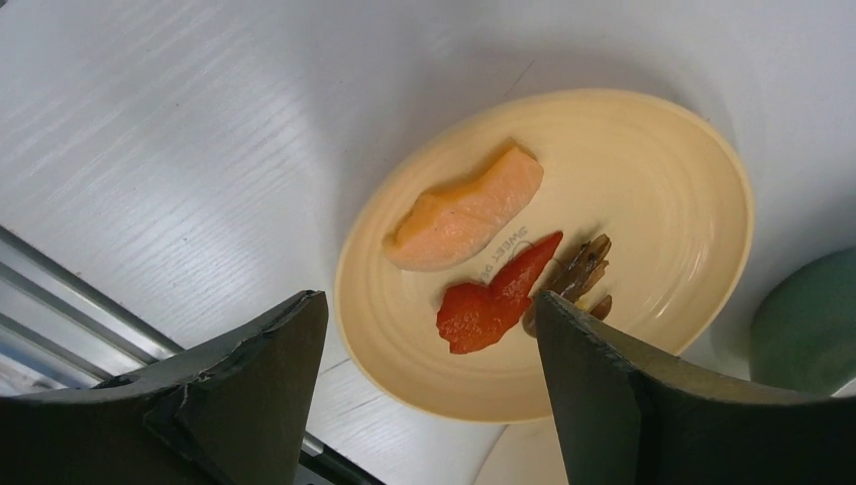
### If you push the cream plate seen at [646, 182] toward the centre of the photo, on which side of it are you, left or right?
Right

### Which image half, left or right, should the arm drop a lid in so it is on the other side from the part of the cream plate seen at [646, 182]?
Left

